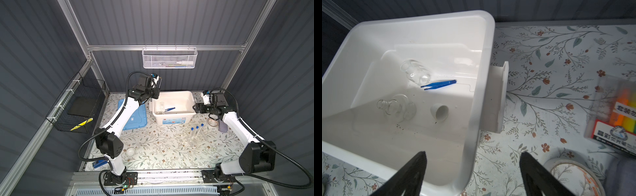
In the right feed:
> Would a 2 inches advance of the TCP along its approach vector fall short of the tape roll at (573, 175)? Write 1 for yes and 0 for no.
1
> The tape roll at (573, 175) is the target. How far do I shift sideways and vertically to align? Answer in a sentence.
In the wrist camera view, aligning the jaws with the tape roll at (573, 175) takes a move of 7.9 inches right and 5.5 inches down.
